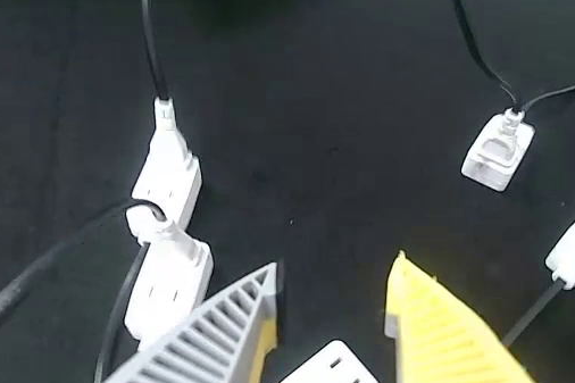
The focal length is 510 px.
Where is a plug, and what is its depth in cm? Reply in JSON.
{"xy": [496, 155], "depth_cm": 32.3}
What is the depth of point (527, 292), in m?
0.282
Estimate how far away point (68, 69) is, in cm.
36.6
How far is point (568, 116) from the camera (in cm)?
37.3
